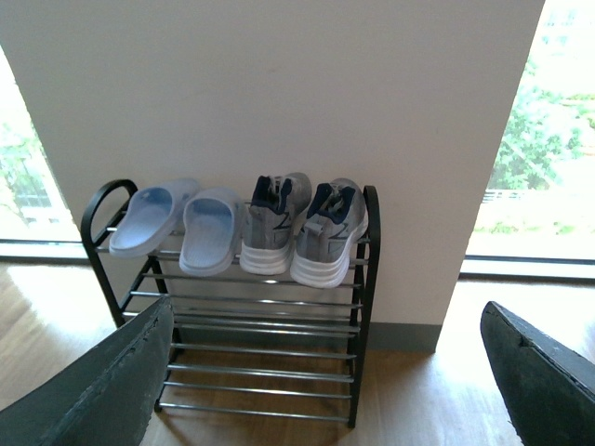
How far is the surface at 125,429 from the surface at 353,30, in cm? Digits only. 53.4
How far is the surface at 164,233 from the surface at 165,24, in cm? Digits only. 29.7
How far is the surface at 339,215 from the surface at 385,405, in cm? Digits only. 56.7
